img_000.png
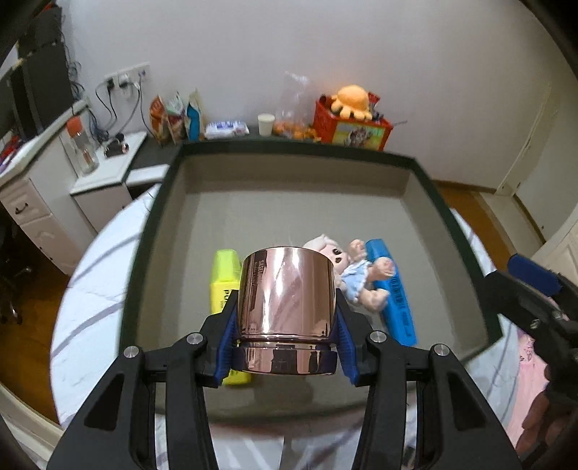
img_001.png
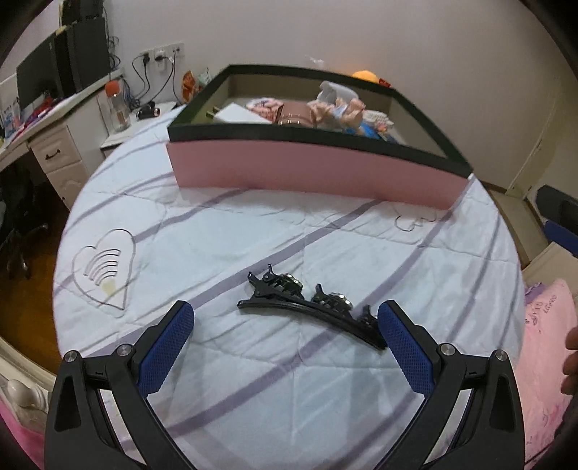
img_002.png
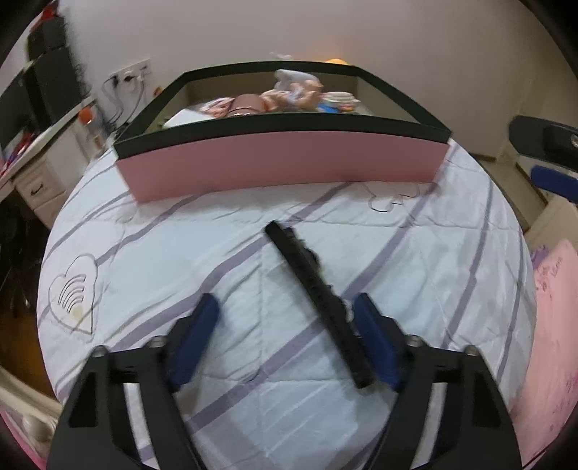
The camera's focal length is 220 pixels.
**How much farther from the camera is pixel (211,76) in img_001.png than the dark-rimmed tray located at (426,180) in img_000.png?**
63.4 cm

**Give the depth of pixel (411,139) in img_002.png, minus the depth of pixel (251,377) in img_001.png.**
4.6 cm

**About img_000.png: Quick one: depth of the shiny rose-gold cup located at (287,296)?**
8.4 cm

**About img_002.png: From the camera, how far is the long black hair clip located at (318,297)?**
10.7 cm

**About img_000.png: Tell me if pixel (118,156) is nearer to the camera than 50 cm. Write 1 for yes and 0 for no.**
0

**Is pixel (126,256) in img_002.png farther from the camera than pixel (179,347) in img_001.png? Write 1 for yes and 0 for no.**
1

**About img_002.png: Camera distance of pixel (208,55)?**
75.5 cm

